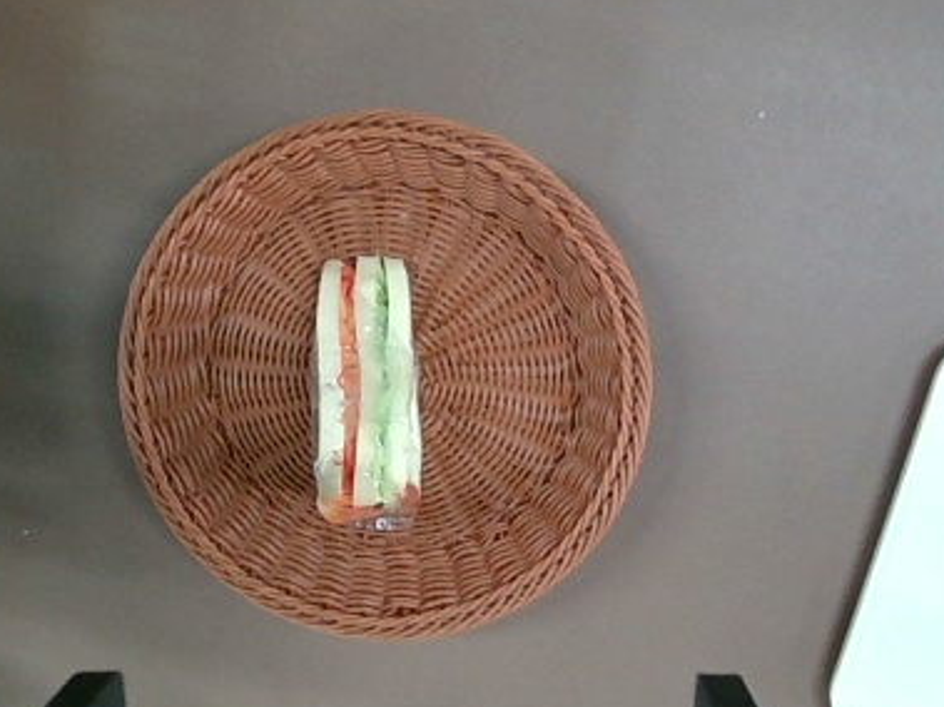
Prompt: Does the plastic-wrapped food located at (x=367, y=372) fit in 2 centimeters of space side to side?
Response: No.

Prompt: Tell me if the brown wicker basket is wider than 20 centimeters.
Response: Yes.

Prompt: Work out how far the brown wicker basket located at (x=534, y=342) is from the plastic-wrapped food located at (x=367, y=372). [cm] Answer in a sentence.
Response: They're about 11.2 centimeters apart.

